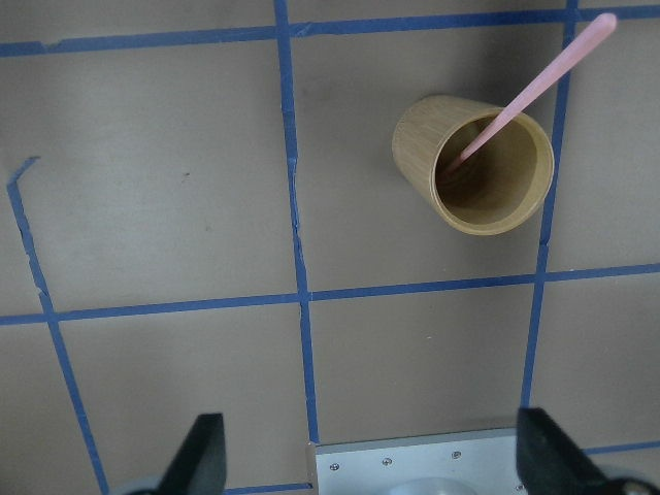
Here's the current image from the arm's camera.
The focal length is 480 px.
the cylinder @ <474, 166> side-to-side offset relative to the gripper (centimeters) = right 11
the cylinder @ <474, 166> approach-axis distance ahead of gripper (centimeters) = 26
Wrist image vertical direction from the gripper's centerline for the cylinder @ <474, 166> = up
